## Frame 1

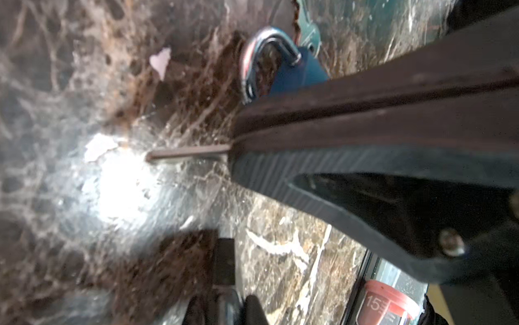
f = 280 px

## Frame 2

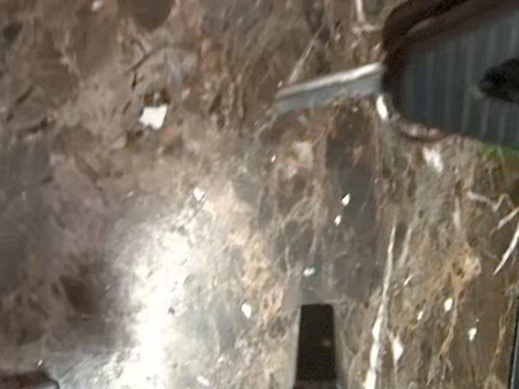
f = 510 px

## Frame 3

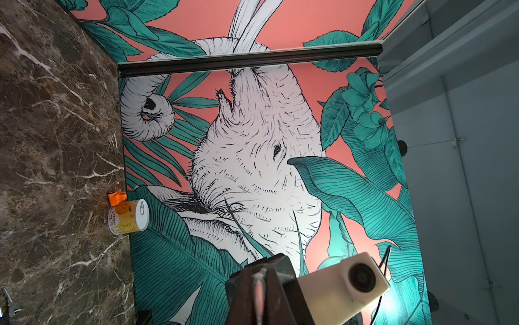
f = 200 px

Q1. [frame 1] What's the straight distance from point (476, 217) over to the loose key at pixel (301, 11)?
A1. 9.4 centimeters

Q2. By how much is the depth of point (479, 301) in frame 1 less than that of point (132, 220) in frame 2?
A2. 4.9 centimeters

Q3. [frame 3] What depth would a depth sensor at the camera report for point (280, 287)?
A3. 7.9 centimeters

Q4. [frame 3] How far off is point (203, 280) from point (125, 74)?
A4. 68.6 centimeters

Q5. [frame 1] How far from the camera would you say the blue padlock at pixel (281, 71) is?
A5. 11.6 centimeters

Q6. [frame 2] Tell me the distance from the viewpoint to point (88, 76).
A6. 13.0 centimeters

